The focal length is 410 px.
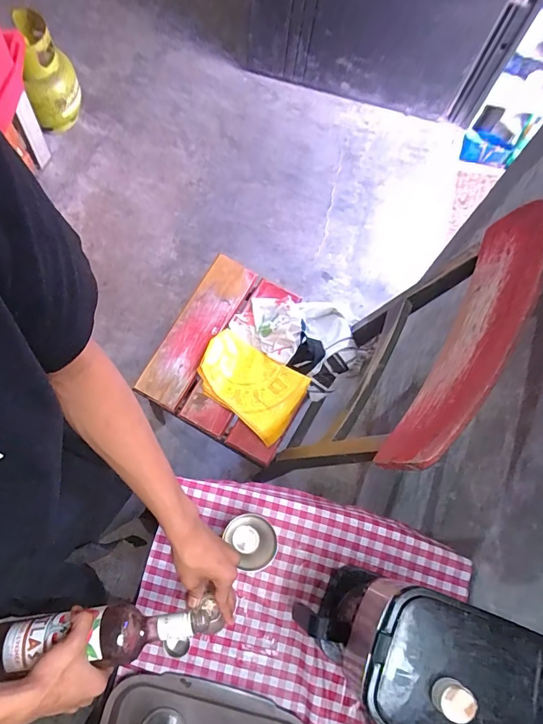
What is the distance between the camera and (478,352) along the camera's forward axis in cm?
55.5

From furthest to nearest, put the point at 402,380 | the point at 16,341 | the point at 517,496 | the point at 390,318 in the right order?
the point at 402,380 > the point at 390,318 > the point at 517,496 > the point at 16,341

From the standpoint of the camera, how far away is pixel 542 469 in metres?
0.572

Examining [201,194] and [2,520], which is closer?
[2,520]

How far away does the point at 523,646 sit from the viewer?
0.351 metres

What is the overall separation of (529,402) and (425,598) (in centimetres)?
40.6

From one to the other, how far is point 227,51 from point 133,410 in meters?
2.105

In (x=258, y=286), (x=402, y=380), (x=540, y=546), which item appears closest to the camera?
(x=540, y=546)

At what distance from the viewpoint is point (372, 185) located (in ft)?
5.485

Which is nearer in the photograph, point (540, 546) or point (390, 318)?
point (540, 546)

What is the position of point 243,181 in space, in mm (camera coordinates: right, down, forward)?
(-128, -638, 1693)

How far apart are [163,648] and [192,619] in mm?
137

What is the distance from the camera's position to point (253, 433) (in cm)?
91.6

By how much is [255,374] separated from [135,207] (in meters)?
1.009

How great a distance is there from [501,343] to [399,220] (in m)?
1.240

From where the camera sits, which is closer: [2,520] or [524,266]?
[2,520]

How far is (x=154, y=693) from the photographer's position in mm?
481

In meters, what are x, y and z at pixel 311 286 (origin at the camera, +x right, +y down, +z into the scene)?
(0.124, -0.236, 1.551)

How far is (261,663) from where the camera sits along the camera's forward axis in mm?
520

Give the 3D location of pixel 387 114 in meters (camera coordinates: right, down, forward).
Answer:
(0.385, -0.837, 1.730)

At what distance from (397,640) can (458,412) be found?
0.265 m

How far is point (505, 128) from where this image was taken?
196.0 centimetres

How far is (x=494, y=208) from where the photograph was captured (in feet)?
3.245
